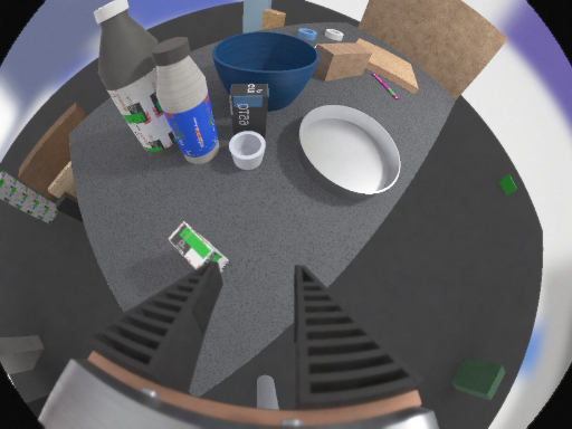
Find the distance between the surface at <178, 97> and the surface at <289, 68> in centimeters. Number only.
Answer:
23.0
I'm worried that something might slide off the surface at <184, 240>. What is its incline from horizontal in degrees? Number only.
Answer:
0
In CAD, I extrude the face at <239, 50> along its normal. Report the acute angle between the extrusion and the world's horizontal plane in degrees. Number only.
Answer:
11
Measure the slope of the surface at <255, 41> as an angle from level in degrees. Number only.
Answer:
82
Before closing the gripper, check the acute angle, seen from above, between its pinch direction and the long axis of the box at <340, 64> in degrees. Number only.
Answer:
37
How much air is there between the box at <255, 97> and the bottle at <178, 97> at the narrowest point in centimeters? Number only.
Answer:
2.0
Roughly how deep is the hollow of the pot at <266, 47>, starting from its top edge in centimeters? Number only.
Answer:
7.8
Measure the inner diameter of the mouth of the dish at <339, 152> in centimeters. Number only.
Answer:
13.9
